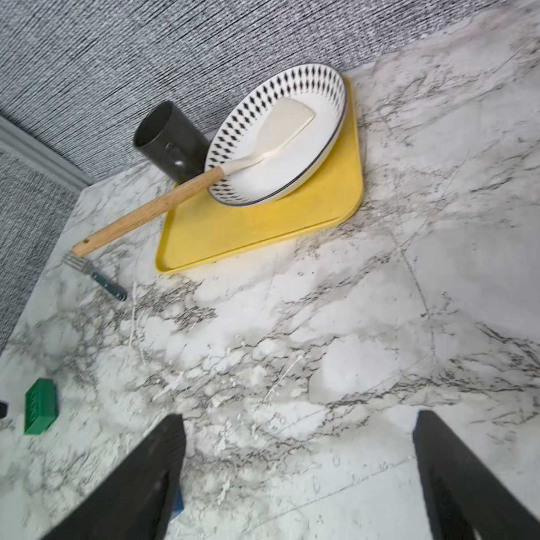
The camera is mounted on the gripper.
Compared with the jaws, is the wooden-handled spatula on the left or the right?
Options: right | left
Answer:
left
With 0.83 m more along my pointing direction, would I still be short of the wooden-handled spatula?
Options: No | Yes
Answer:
No
